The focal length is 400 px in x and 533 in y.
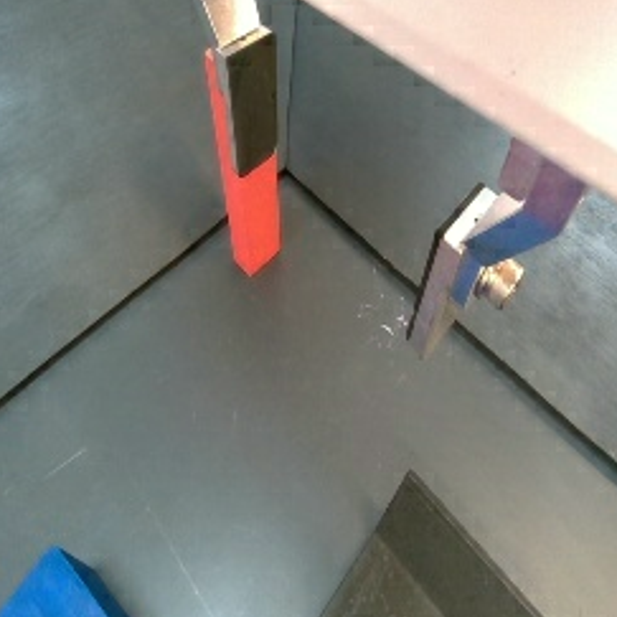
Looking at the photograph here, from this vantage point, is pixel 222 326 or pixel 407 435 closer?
pixel 407 435

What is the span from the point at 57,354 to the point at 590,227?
1.401ft

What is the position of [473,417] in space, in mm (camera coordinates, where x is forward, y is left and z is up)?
(307, -128, -63)

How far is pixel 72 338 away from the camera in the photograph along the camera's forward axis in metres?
0.33

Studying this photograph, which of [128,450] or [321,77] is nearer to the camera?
[128,450]

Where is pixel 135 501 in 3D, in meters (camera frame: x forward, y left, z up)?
(0.275, 0.121, -0.102)

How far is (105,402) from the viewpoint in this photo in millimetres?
311

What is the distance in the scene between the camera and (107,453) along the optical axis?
0.29m

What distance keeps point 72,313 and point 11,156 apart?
100 millimetres

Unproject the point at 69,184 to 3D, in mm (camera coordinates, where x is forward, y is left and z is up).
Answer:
(322, 196, 77)

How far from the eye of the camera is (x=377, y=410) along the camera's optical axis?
30.9 cm

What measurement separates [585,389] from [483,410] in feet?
0.23

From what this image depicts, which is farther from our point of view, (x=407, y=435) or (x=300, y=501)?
(x=407, y=435)

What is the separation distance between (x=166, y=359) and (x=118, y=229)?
0.10 meters

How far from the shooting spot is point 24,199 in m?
0.31

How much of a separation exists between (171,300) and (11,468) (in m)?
0.15

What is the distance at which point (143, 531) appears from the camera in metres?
0.27

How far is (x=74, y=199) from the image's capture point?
1.065ft

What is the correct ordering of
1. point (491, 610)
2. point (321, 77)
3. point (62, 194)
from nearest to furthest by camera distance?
1. point (491, 610)
2. point (62, 194)
3. point (321, 77)

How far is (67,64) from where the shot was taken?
1.046ft

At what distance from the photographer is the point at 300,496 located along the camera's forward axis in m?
0.28

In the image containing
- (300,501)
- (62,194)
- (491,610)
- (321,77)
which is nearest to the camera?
(491,610)

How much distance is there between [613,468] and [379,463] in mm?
171
